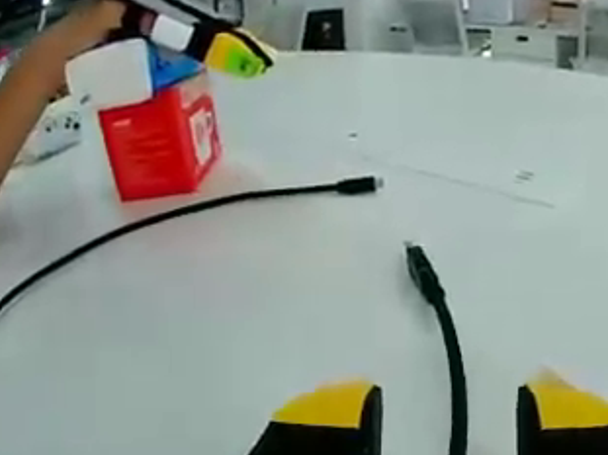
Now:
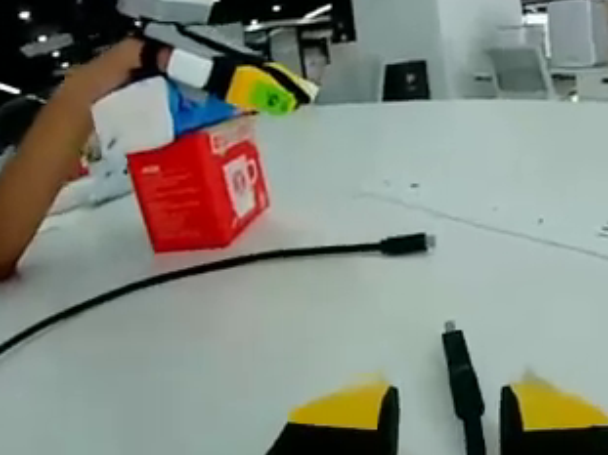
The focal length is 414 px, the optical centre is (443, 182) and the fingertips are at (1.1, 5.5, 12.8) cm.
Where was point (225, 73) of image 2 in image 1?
[205, 38]
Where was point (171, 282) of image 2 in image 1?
[145, 228]
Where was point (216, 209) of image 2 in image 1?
[185, 158]
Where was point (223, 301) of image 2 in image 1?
[198, 246]
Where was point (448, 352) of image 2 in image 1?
[411, 260]
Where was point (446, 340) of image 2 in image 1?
[409, 252]
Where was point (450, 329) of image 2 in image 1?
[410, 245]
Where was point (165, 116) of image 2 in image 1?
[143, 74]
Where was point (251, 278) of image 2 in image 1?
[222, 220]
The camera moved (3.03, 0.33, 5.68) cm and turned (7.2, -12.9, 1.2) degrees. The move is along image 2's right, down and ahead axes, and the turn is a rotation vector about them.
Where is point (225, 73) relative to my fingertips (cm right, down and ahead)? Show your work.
Same point in image 1: (205, 38)
Lens distortion: too large to triangulate
Depth ≈ 24.6 cm
Right of the camera ≈ -14.7 cm
Down from the camera ≈ -7.4 cm
Offset = (right, down, depth) - fingertips = (-14.7, -7.4, 24.6) - (1.1, 5.5, 12.8) = (-15.8, -12.9, 11.8) cm
If I closed now, would that point be between the fingertips? no
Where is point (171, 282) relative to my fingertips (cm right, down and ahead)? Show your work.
Same point in image 1: (145, 228)
Lens distortion: large, but it mostly cancels out here
Without the rotation = (145, 228) rotated by (-7.2, 12.9, -1.2) degrees = (266, 278)
Disparity in x = 266 - 171 = 95 px
Pixels from centre = 266 - 443 = -177 px
Depth = (focal length · move right - pixels from centre · move ahead) / disparity = (414 · 3.03 - (-177) · 5.68) / 95 = (1254.42 - (-1005.36)) / 95 = 2259.78 / 95 = 23.8 cm
Right of the camera ≈ -19.0 cm
Down from the camera ≈ 7.0 cm
Offset = (right, down, depth) - fingertips = (-19.0, 7.0, 23.8) - (1.1, 5.5, 12.8) = (-20.1, 1.5, 11.0) cm
If I closed now, would that point be between the fingertips? no
